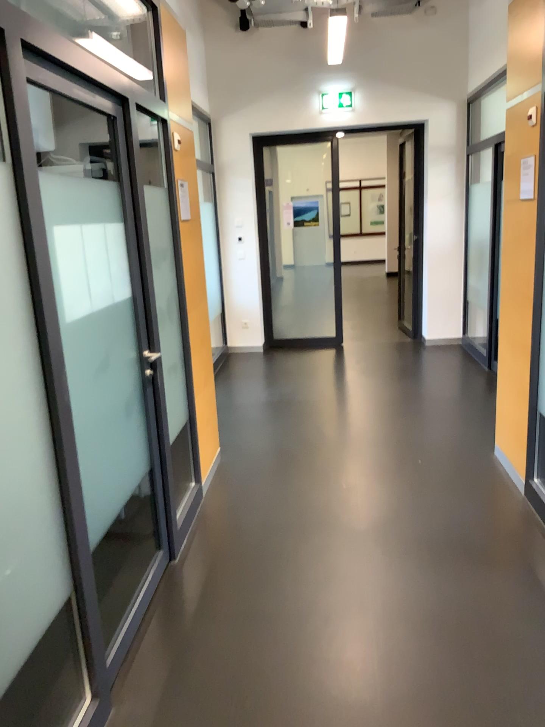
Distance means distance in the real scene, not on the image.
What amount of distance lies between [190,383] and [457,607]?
1.79 meters

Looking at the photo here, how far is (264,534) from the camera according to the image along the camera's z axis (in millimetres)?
3088

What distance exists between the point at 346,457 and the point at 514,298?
4.70ft

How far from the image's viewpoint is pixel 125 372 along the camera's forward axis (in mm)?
2447

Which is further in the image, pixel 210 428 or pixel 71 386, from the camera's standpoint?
pixel 210 428

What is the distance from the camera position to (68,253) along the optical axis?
76.2 inches

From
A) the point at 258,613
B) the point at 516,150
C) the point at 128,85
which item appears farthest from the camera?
the point at 516,150

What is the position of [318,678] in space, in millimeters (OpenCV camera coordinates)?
(162, 1120, 2109)

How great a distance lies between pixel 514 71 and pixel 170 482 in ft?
9.11

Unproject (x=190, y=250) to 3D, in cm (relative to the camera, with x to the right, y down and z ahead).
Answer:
(-46, -60, 347)

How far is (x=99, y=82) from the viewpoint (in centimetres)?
206

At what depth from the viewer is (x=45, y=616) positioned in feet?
5.49

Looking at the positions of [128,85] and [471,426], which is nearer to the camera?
[128,85]

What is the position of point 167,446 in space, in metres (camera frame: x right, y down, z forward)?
(-0.49, 0.43, 2.88)

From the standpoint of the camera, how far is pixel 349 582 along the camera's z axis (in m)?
2.64

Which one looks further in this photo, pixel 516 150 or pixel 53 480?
pixel 516 150

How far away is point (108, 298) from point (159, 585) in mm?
1278

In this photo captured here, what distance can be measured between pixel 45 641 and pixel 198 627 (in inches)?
22.8

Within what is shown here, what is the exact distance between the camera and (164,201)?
116 inches

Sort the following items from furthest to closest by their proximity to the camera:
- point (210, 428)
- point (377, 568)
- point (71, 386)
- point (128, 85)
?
point (210, 428) → point (377, 568) → point (128, 85) → point (71, 386)

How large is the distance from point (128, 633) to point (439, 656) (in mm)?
1155

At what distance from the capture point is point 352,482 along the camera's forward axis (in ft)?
11.8

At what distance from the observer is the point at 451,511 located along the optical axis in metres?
3.20
